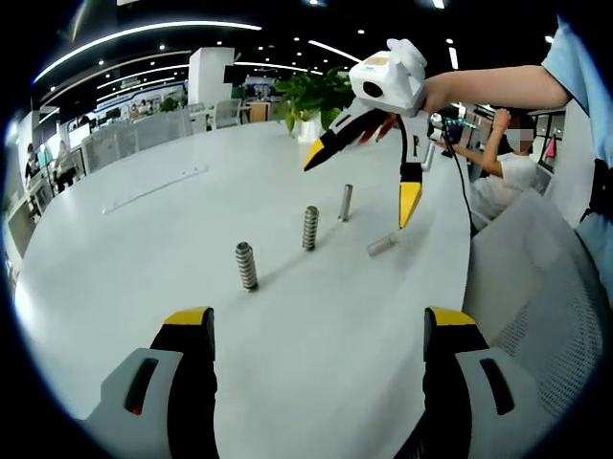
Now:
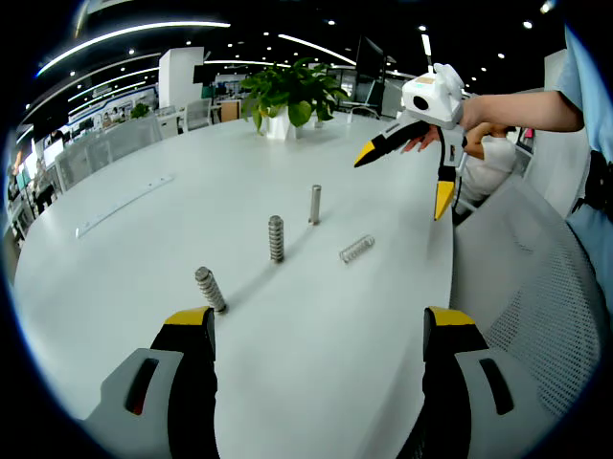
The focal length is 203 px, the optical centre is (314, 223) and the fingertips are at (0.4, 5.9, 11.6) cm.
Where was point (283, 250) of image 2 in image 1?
[315, 239]
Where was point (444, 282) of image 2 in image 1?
[460, 285]
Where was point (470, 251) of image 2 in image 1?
[485, 259]
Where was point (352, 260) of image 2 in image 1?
[376, 255]
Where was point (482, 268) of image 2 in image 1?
[495, 274]
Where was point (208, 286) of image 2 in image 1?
[246, 260]
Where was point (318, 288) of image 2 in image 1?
[345, 277]
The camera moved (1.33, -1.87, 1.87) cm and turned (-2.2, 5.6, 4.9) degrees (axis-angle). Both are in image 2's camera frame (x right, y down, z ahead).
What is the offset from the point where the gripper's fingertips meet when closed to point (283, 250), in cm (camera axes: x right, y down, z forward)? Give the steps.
Same point in image 1: (315, 239)
Lens distortion: small
With the camera's turn undone = (315, 239) rotated by (2.2, -5.6, -4.9) degrees = (296, 232)
Parallax in y = 232 - 250 = -18 px
Pixels from centre = 232 - 223 = 9 px
Depth = (focal length * move down - pixels from centre * move ahead) / parallax = (203 * (-1.87) - 9 * 1.87) / (-18) = (-379.61 - 16.83) / (-18) = -396.44 / (-18) = 22.0 cm
Right of the camera = (x - centre x) * depth / focal length = (283 - 314) * 22.0 / 203 = -3.4 cm
Down from the camera = (y - centre y) * depth / focal length = (250 - 223) * 22.0 / 203 = 2.9 cm
Offset = (right, down, depth) - fingertips = (-3.4, 2.9, 22.0) - (0.4, 5.9, 11.6) = (-3.8, -3.0, 10.4) cm
Would the fingertips close on that exact spot? no
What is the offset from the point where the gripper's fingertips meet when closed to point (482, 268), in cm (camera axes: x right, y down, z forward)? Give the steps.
Same point in image 1: (495, 274)
Lens distortion: too large to triangulate
Depth by eye: about 19.3 cm
Right of the camera: about 22.0 cm
Down from the camera: about 5.8 cm
Offset = (right, down, depth) - fingertips = (22.0, 5.8, 19.3) - (0.4, 5.9, 11.6) = (21.6, -0.1, 7.7) cm
Would the fingertips close on that exact spot? no
